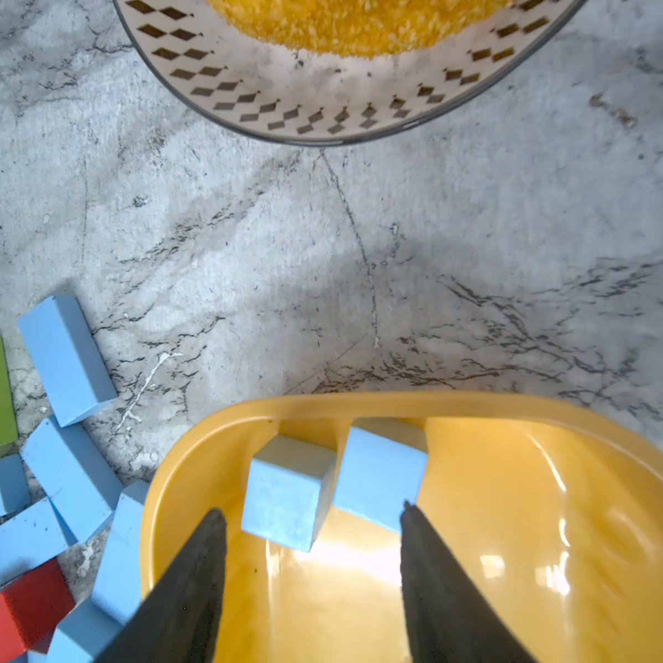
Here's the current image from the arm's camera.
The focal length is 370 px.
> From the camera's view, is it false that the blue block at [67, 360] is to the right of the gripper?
Yes
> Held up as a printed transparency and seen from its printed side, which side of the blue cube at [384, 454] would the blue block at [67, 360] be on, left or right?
Left
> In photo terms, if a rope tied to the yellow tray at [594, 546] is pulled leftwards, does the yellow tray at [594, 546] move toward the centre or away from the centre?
Toward the centre
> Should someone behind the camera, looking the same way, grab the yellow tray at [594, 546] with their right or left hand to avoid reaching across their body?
Right
